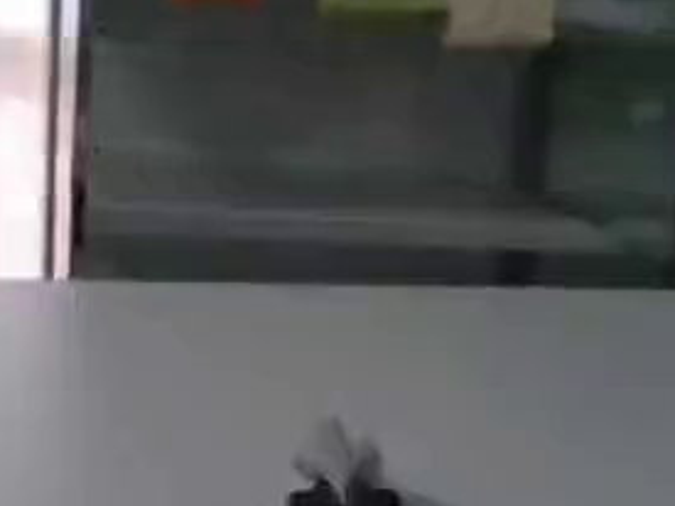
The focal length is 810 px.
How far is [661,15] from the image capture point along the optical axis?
53.12 inches

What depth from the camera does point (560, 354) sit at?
0.549 meters

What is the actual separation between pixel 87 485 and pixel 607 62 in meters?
1.370

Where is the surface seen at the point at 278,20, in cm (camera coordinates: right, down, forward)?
(-10.7, -40.9, 146.0)

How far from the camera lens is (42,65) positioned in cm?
148.7

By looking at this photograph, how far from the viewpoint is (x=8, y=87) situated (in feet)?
4.879

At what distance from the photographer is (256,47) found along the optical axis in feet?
4.787

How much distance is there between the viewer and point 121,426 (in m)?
0.364

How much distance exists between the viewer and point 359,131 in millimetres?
1573

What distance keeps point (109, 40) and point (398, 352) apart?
1.042 metres

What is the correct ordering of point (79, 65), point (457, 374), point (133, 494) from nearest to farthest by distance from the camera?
1. point (133, 494)
2. point (457, 374)
3. point (79, 65)

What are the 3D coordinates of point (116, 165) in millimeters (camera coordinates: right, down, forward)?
(-361, -141, 1311)

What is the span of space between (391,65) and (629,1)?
432mm

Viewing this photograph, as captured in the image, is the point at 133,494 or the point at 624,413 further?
the point at 624,413

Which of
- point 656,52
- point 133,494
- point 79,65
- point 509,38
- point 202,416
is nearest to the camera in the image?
point 133,494

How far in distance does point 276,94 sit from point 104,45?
12.39 inches

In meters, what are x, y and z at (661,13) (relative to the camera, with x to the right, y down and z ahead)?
(0.517, -0.381, 1.350)

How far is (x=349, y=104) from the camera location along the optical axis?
1.552 m

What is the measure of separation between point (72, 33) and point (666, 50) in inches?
37.01

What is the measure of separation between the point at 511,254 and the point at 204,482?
1.413 m

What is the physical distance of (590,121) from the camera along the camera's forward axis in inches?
59.87

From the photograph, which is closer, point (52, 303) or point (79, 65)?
point (52, 303)

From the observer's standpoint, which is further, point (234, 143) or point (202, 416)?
point (234, 143)
